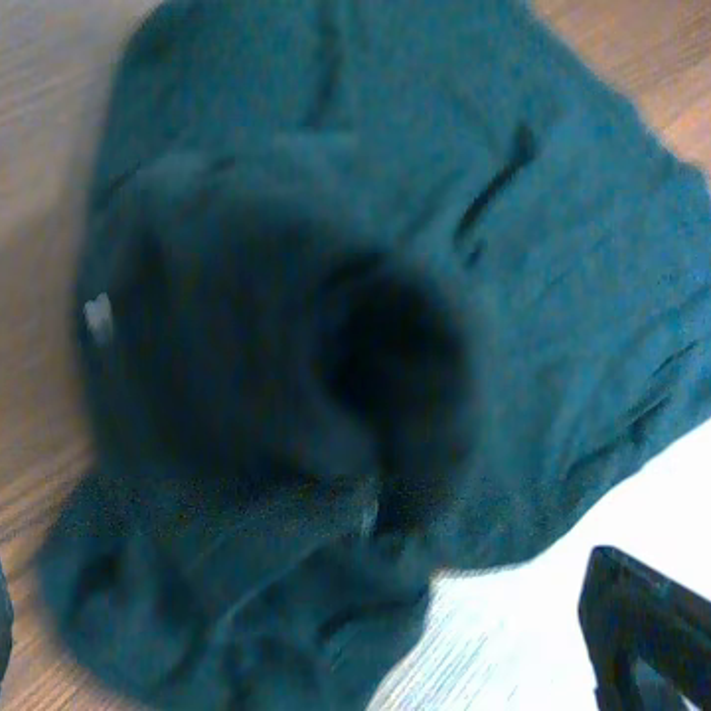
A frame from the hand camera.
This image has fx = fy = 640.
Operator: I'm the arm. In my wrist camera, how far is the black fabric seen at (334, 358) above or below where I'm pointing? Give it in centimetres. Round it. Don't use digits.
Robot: Up: one centimetre
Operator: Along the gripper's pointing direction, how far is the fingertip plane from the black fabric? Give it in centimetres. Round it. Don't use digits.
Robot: Six centimetres
